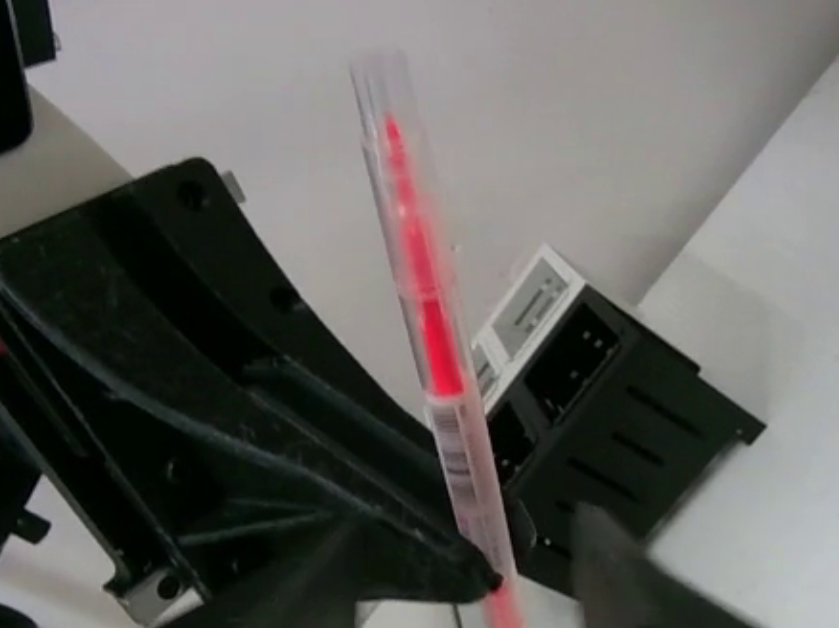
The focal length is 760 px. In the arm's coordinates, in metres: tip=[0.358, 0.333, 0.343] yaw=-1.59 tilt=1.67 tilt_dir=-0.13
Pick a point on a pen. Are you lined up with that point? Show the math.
Pen: at (435, 345)
Going straight down, the gripper lands at: (469, 524)
Gap right in the image ≈ 0.027 m (as if seen from straight overhead; perspective puts the point's pixel left of the landing spot)
Gap up in the image ≈ 0.004 m
Image right, in the arm's axes = (cos(yaw), sin(yaw)) = (cos(-1.59), sin(-1.59)) = (-0.019, -1.000)
Image up, in the arm's axes = (-sin(yaw), cos(yaw)) = (1.000, -0.019)
Move = gap right × image right + gap up × image up = 0.027 × (-0.019, -1.000) + 0.004 × (1.000, -0.019) = (0.003, -0.027) m
Goal = tip + move = (0.358, 0.333) + (0.003, -0.027) = (0.361, 0.306) m
Length of the move = √(0.003² + (-0.027)²) = 0.027 m
Lined up (within 0.02 m)? 0.027 ≥ 0.02, so no
